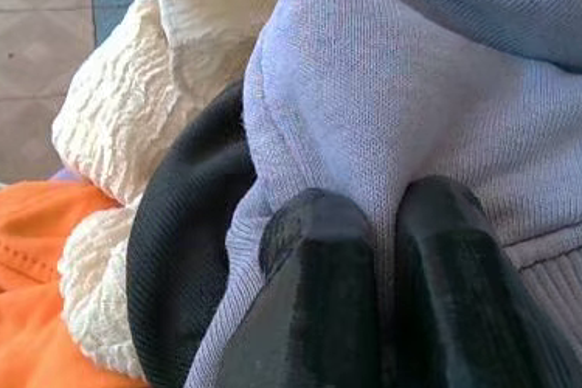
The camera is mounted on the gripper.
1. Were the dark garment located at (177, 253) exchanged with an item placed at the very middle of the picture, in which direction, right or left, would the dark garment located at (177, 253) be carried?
right
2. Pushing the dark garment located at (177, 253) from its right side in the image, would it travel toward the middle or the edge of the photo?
the edge
